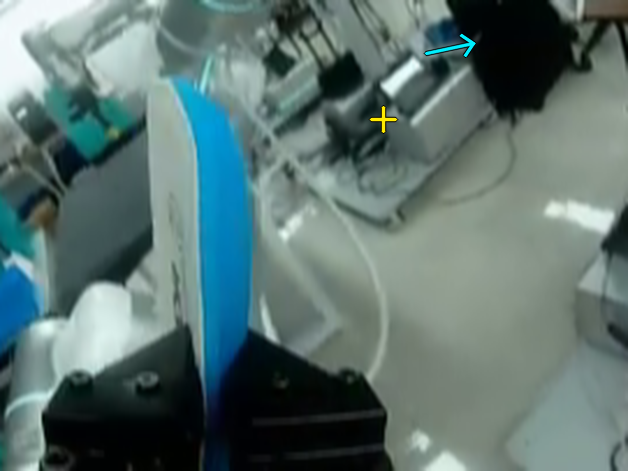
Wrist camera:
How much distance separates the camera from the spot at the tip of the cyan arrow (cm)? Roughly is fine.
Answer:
193 cm
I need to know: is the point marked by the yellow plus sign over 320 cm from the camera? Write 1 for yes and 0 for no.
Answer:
0
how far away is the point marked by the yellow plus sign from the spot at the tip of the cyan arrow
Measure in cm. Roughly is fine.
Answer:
54 cm
